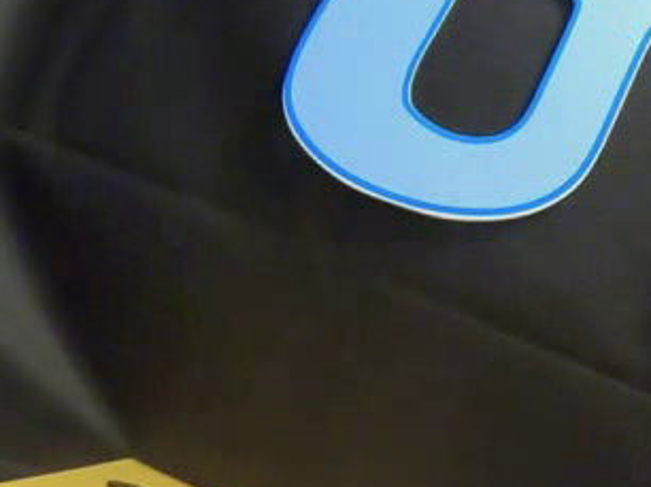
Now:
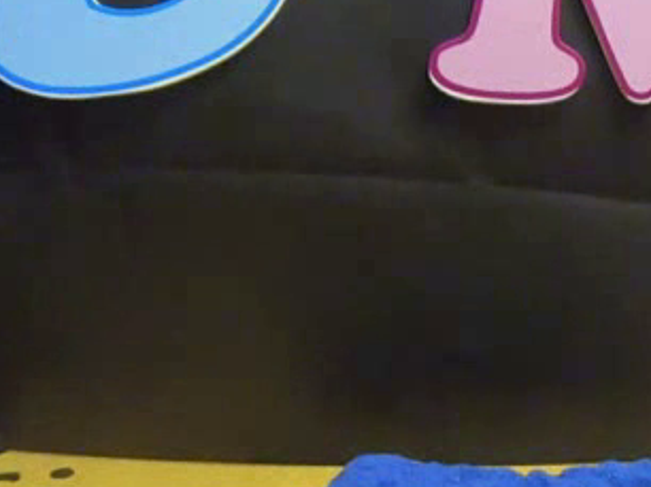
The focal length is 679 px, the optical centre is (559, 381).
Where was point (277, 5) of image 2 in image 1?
[573, 185]
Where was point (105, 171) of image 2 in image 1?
[360, 267]
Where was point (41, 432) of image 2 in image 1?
[171, 454]
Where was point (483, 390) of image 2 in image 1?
out of view
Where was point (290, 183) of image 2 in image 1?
[525, 347]
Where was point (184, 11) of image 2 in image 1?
[489, 153]
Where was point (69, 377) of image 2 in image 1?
[239, 428]
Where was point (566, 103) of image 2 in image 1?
out of view
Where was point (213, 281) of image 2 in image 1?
[421, 403]
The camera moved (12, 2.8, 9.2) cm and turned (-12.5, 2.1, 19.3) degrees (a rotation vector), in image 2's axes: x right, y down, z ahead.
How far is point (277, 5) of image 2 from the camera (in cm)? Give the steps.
Match in image 1: (573, 185)
Lens distortion: too large to triangulate
Estimated depth ≈ 40.8 cm
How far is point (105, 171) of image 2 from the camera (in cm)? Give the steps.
Match in image 1: (360, 267)
Lens distortion: too large to triangulate
Estimated depth ≈ 42.3 cm
